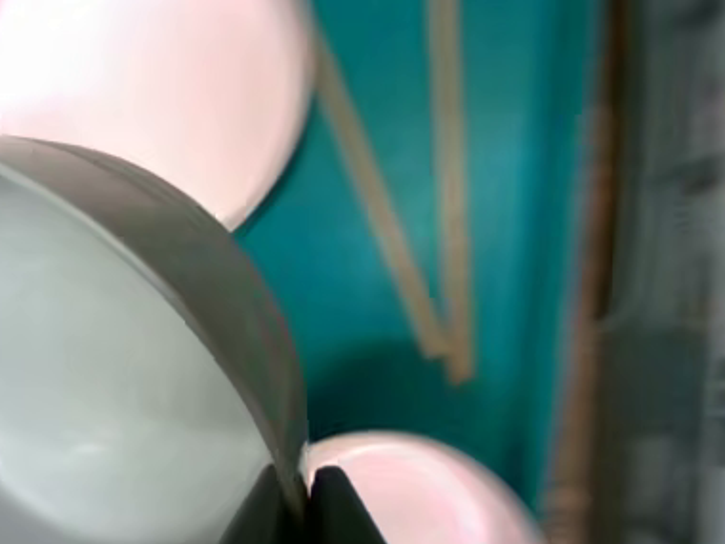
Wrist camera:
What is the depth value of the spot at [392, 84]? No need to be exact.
Its depth is about 28 centimetres.

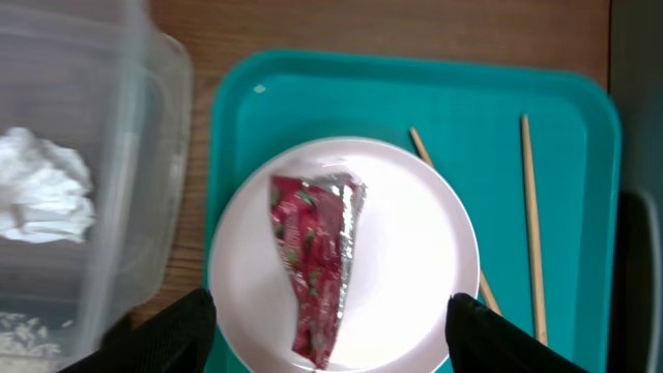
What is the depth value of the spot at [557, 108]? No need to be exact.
Its depth is about 27 centimetres.

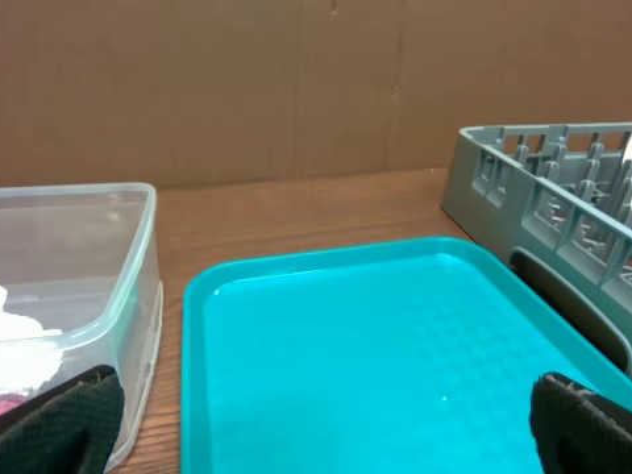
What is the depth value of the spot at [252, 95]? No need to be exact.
Its depth is about 56 centimetres.

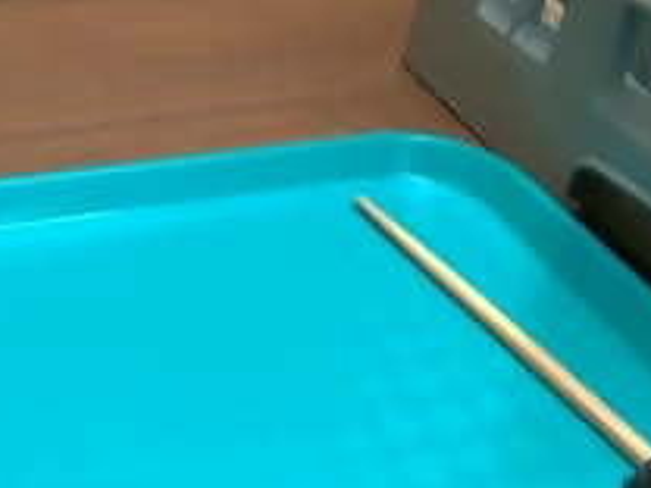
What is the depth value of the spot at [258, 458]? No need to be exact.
Its depth is about 33 centimetres.

